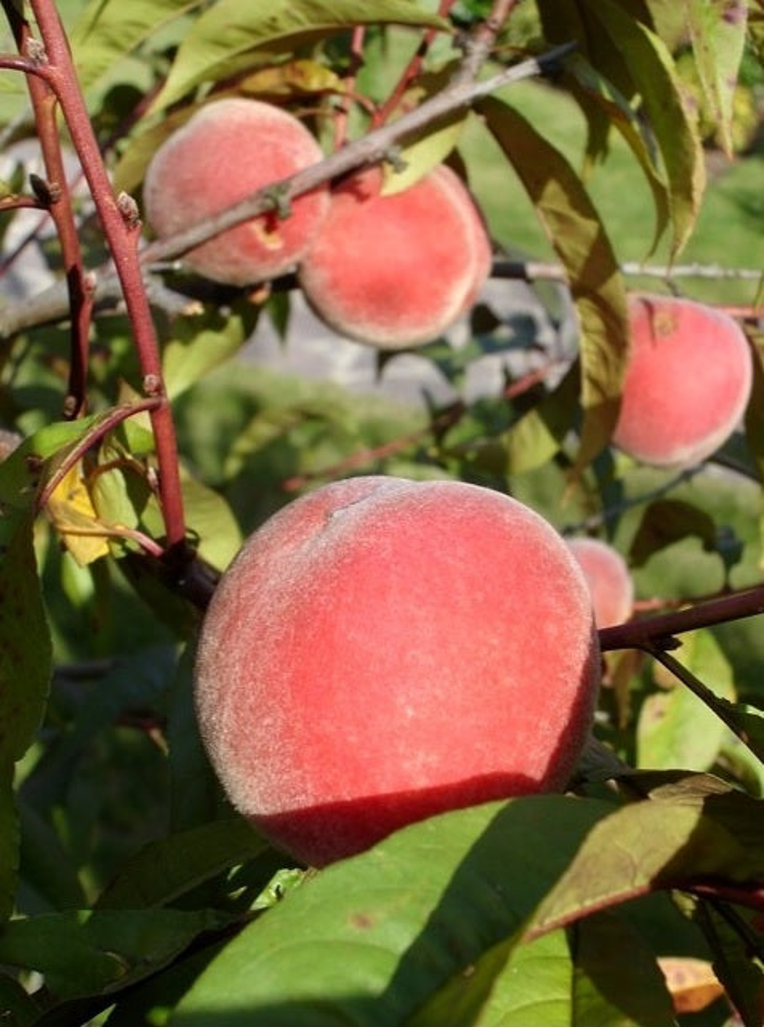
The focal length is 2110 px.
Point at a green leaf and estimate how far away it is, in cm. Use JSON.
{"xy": [393, 918], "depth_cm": 34.7}
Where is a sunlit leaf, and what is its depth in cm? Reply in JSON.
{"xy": [579, 265], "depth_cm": 59.1}
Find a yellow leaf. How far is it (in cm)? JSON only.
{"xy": [77, 519], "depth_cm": 48.0}
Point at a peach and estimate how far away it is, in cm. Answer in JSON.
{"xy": [394, 662], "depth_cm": 38.8}
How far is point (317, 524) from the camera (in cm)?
42.0
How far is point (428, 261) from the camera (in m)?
0.642
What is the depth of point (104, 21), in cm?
56.9
